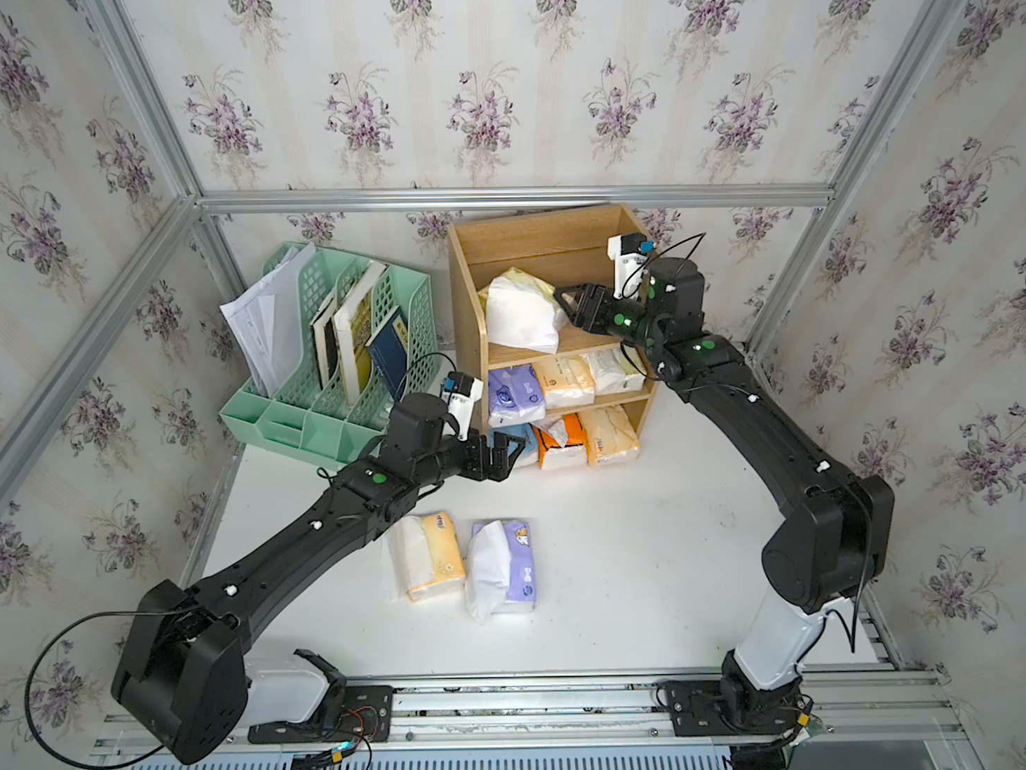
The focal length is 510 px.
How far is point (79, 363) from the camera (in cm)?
66.6
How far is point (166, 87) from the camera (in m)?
0.825
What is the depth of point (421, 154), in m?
0.929
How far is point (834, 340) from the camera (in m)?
1.008
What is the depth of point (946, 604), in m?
0.770
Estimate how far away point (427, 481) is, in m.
0.660
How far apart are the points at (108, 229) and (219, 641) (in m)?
0.683
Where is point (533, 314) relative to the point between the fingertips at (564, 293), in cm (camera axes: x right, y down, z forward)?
-5.2, 3.7, -3.2
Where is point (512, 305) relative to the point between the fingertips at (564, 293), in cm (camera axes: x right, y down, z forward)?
-8.4, 2.5, -3.6
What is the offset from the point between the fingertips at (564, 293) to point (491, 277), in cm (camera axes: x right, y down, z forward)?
-11.6, -2.2, -1.5
